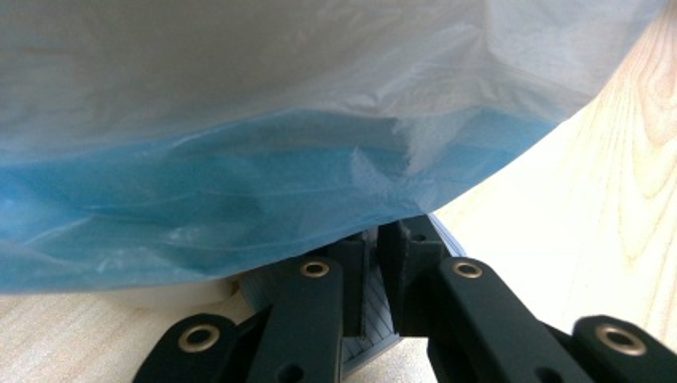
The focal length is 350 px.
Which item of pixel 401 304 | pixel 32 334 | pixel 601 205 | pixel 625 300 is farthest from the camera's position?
pixel 601 205

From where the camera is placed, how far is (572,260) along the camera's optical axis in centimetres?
12.8

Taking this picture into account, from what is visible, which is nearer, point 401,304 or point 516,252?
point 401,304

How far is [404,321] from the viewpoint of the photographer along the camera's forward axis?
7.8cm

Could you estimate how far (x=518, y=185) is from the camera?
0.15 meters

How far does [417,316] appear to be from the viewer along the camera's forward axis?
78 millimetres

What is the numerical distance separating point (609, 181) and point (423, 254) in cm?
13.3

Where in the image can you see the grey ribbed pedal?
[371,339]

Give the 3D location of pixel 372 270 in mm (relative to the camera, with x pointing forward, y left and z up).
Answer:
(99, -10, -23)

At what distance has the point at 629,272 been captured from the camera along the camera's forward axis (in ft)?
0.42

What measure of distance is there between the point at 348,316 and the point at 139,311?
0.225ft

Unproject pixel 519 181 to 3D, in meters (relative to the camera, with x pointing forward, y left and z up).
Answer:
(0.150, -0.079, 0.005)

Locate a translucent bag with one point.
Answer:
(280, 120)

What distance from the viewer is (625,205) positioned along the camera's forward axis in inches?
5.80

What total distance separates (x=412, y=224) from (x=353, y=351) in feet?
0.12

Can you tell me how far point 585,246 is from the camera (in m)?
0.13

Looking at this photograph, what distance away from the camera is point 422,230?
7.9cm

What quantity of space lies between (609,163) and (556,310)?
9.0 centimetres

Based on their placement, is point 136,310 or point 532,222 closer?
point 136,310
